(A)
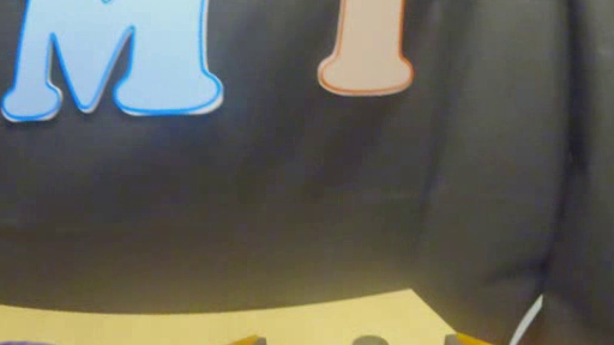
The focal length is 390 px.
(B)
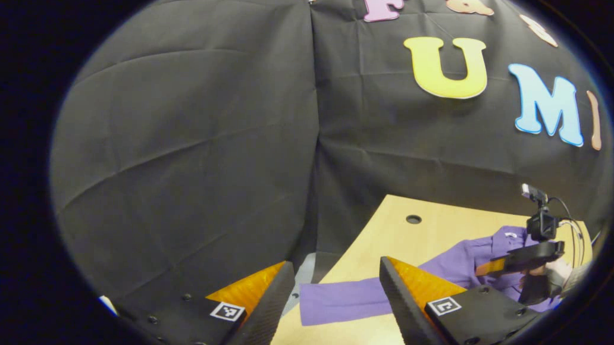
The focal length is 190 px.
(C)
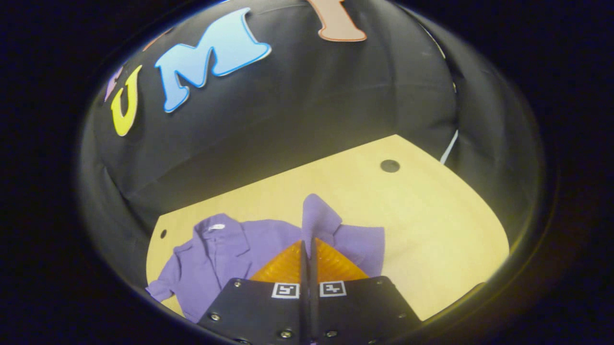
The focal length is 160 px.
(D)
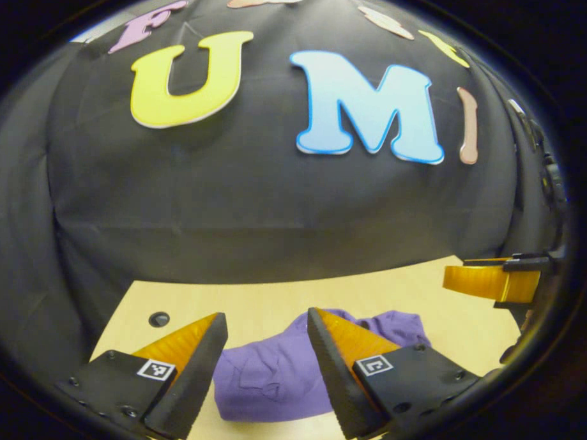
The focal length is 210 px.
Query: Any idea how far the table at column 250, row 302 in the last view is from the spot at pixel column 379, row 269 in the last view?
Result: Somewhere around 40.2 centimeters.
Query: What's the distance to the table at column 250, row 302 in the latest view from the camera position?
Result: Around 44.8 centimeters.
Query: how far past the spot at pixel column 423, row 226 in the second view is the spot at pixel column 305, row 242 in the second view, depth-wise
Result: The spot at pixel column 305, row 242 in the second view sits 53.9 centimeters further back.
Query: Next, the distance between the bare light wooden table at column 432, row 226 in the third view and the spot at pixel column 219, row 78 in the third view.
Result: Somewhere around 56.2 centimeters.
